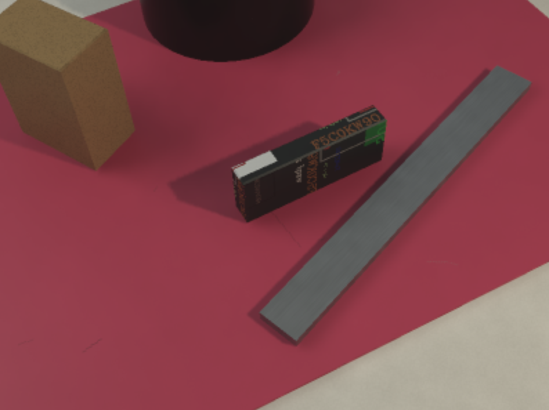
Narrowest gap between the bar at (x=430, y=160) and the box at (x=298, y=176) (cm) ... 1
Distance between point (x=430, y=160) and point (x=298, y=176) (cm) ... 7
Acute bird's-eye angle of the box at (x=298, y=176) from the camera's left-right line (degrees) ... 29
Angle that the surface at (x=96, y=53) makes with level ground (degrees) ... 90
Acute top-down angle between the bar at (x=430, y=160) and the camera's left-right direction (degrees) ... 49
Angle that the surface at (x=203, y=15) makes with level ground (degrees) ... 90
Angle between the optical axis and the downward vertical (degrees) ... 36
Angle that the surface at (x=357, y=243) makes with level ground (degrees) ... 0
